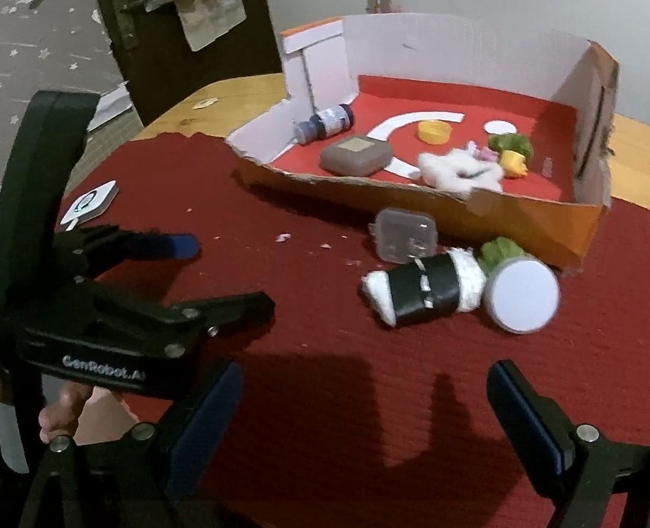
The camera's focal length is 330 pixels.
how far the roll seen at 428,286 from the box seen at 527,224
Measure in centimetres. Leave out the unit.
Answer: 6.2
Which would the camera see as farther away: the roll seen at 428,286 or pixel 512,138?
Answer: pixel 512,138
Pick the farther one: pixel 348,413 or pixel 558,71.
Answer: pixel 558,71
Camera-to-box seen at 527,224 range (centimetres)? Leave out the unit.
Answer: 14.5
